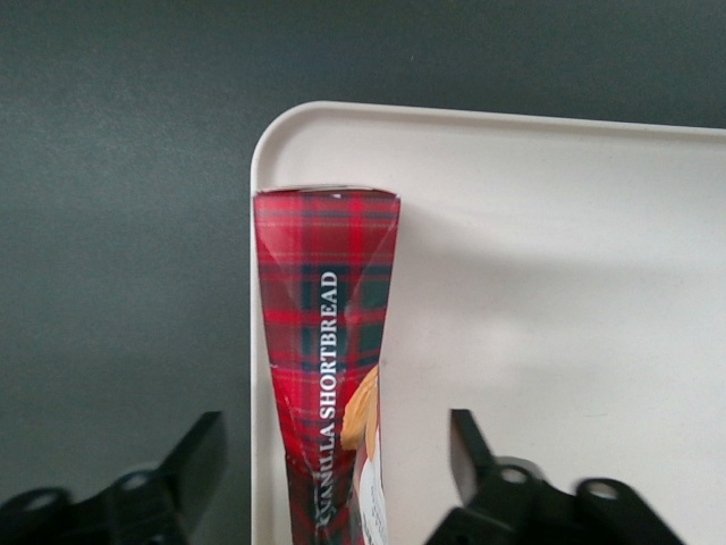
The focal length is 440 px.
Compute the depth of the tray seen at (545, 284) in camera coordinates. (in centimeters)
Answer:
23.4 centimeters.
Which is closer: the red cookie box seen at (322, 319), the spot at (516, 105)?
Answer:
The red cookie box seen at (322, 319).
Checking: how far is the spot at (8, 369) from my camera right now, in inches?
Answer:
8.7 inches.
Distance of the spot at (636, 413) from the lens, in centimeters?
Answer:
25.2 centimeters.
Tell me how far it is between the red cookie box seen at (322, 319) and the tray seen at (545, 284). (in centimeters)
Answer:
15.9 centimeters.
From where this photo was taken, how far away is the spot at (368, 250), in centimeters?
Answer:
11.7 centimeters.
